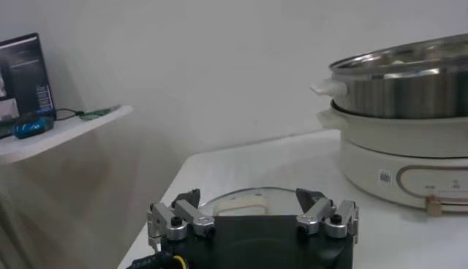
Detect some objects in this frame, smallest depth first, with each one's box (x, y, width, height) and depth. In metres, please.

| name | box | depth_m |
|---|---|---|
| white electric cooker | [311, 34, 157, 181] | 0.317 |
| glass pot lid | [199, 187, 103, 29] | 0.362 |
| laptop | [0, 33, 56, 105] | 0.709 |

